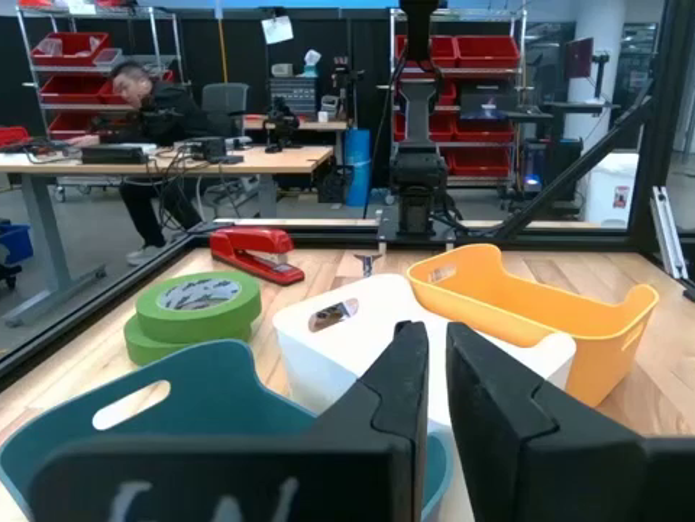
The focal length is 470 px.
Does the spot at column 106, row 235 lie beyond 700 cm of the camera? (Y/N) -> N
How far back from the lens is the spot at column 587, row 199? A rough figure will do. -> Maybe 356 cm.
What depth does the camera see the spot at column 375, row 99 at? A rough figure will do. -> It's roughly 453 cm from the lens.
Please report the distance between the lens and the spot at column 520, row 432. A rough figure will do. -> Roughly 6 cm.
